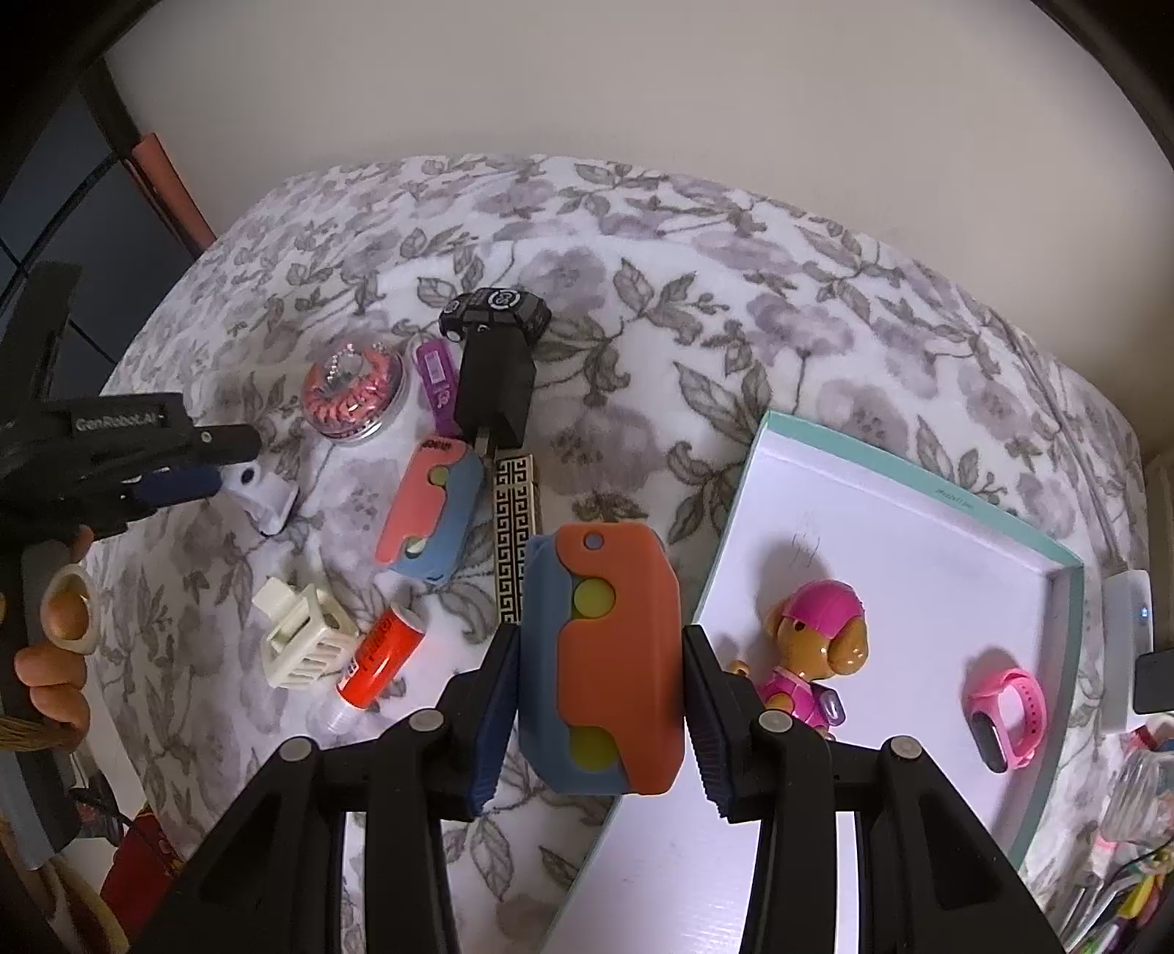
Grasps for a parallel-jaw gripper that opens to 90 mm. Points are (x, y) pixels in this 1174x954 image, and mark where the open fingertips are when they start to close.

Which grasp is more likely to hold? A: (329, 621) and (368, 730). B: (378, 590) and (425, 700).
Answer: B

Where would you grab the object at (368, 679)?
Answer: [[353, 715], [432, 605]]

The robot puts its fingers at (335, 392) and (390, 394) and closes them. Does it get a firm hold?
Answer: No

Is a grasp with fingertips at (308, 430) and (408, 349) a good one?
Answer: Yes

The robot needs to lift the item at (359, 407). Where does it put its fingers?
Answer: [[311, 445], [412, 347]]

